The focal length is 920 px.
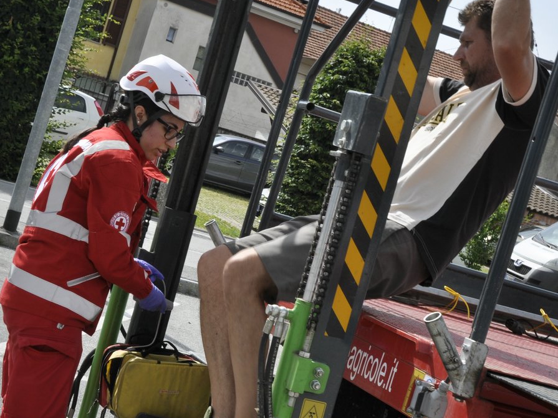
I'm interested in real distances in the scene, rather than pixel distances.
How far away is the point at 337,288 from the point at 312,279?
0.08 meters

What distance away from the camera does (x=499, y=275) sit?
2.52m

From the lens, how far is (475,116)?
3362 mm

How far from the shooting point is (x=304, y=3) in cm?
474

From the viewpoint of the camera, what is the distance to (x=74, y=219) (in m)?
3.37

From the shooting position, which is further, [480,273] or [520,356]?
[480,273]

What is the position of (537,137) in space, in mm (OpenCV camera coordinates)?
(693, -190, 2539)

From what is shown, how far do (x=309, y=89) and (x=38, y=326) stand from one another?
82.4 inches

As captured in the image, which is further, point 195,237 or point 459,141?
point 195,237

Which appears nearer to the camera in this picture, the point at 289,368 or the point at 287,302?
the point at 289,368

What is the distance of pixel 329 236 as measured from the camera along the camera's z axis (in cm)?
273

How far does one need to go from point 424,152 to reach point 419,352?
0.83 metres

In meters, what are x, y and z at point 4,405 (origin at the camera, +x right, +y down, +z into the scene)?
(-0.99, 0.71, 3.27)

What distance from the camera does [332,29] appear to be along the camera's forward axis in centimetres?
3023

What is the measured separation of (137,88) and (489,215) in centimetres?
143

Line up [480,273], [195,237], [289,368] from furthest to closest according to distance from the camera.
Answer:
[195,237], [480,273], [289,368]

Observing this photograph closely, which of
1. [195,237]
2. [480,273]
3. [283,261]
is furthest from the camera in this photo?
[195,237]

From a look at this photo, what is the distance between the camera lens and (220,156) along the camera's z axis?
25.0m

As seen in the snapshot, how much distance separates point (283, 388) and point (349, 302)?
324 mm

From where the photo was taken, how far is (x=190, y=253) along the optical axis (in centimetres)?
1285

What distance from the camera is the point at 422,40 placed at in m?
2.79

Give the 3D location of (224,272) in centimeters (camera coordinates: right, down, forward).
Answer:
(-20, 23, 334)

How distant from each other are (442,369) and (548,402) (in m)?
0.41
